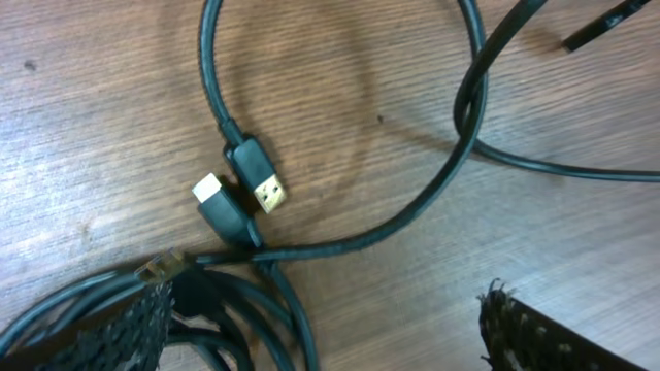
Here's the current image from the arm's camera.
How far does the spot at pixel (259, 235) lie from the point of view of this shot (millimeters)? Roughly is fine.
approximately 146mm
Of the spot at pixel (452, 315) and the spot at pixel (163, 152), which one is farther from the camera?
the spot at pixel (452, 315)
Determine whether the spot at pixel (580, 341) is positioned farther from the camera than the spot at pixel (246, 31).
no
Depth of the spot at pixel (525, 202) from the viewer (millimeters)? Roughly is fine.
approximately 180mm
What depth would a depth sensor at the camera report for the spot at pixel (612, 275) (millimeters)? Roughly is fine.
approximately 198mm
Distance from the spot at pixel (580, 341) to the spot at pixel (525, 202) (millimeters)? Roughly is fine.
approximately 131mm
